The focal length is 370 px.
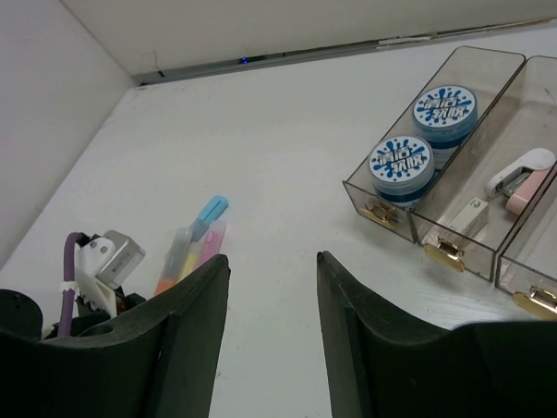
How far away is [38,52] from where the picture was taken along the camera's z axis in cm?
72.8

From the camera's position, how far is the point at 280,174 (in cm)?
51.6

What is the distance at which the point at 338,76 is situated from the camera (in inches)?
23.08

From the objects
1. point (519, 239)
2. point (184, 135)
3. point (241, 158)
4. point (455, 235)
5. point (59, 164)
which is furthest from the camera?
point (59, 164)

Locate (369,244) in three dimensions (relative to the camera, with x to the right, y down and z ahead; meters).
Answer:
(0.100, 0.039, 0.402)

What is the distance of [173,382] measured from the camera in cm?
7.2

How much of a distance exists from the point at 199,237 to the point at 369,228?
0.234m

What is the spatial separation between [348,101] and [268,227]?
0.753 ft

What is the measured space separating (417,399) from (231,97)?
0.686 metres

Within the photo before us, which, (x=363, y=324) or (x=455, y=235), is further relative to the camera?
(x=455, y=235)

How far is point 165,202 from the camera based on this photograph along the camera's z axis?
0.589 m

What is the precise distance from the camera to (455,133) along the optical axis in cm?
35.6

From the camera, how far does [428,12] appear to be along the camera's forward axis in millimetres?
543

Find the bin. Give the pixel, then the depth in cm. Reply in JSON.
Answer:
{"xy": [491, 57], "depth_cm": 39.9}

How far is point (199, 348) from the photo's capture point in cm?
9.4

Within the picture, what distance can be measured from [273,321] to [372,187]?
0.181 metres

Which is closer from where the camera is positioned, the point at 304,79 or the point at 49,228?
the point at 304,79

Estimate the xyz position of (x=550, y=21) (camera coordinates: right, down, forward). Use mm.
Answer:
(365, -251, 480)
